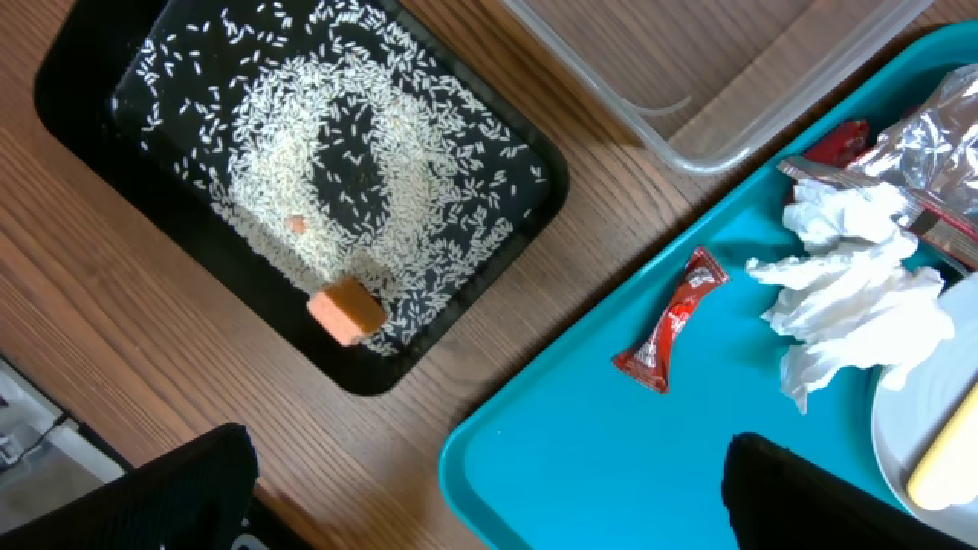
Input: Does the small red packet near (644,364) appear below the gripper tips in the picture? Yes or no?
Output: no
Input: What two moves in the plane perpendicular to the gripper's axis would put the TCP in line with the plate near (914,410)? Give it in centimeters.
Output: right 25.0 cm and down 12.6 cm
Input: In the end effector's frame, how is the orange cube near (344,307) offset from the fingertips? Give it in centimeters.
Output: left 8.5 cm, down 7.2 cm and forward 18.1 cm
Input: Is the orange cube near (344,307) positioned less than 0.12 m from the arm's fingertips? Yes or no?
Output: no
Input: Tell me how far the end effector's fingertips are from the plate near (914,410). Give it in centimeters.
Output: 32.0 cm
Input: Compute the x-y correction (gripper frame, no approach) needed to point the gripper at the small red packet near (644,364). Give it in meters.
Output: right 0.090 m and down 0.102 m
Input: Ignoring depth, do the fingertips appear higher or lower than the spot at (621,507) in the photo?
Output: higher
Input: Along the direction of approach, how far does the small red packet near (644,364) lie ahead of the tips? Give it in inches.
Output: 6.6 in
